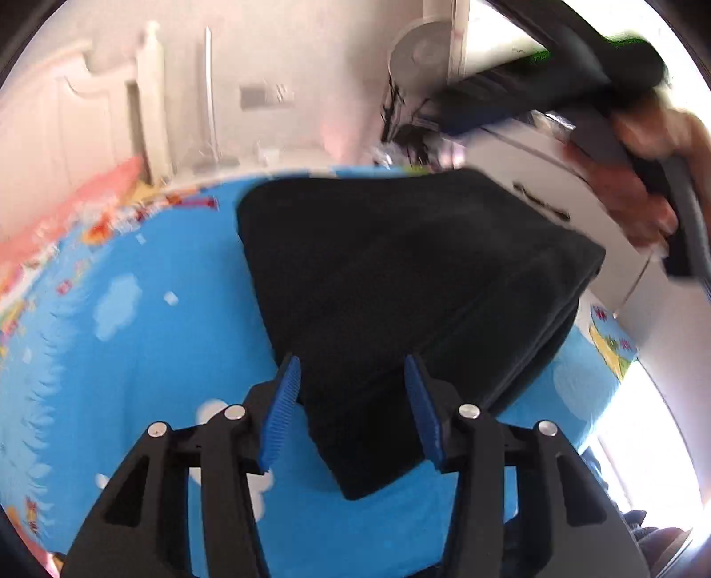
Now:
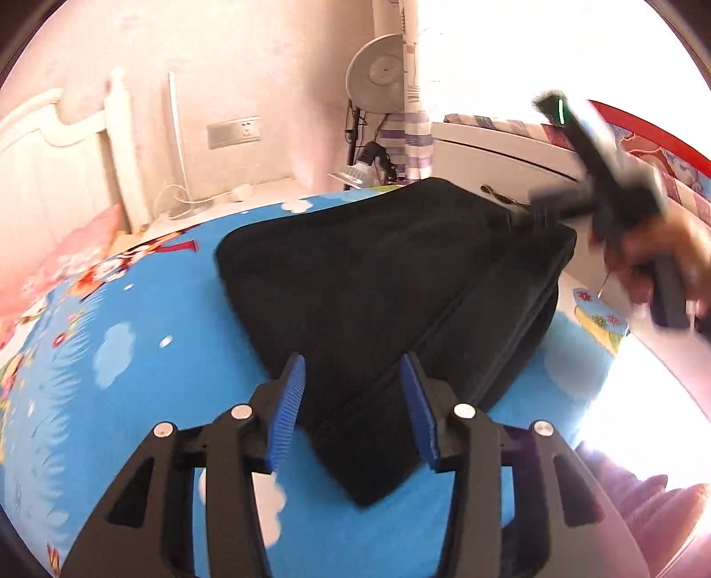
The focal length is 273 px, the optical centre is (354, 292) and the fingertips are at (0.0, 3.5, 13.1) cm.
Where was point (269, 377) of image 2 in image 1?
[273, 356]
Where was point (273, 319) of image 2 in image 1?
[289, 288]
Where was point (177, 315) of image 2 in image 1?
[188, 272]
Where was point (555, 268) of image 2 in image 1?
[581, 282]
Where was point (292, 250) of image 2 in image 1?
[317, 218]
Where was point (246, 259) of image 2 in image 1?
[266, 222]
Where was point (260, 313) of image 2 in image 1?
[276, 280]
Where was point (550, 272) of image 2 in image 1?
[576, 286]
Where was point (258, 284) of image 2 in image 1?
[277, 249]
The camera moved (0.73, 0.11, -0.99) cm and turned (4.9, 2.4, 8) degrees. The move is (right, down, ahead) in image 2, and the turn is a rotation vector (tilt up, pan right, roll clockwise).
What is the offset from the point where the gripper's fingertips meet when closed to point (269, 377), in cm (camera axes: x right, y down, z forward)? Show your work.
In image 1: (273, 356)
Lens distortion: too large to triangulate
Depth ≈ 18.0 cm
Right of the camera ≈ -6.0 cm
Down from the camera ≈ 6.0 cm
Offset = (right, down, depth) - fingertips = (-6.0, 6.0, 18.0) - (0.0, 3.5, 13.1) = (-6.0, 2.5, 4.9) cm
Between the fingers? no
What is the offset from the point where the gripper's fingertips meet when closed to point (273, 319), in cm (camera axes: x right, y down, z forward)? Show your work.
In image 1: (289, 288)
Lens distortion: small
Corrected for the turn = (289, 288) rotated by (-4.9, -2.4, -8) degrees = (278, 321)
Shift in x = 278 - 273 = 5 px, too small to triangulate
Depth ≈ 20.3 cm
Right of the camera ≈ -6.3 cm
Down from the camera ≈ 2.0 cm
Offset = (right, down, depth) - fingertips = (-6.3, 2.0, 20.3) - (0.0, 3.5, 13.1) = (-6.3, -1.5, 7.2) cm
Between the fingers? no
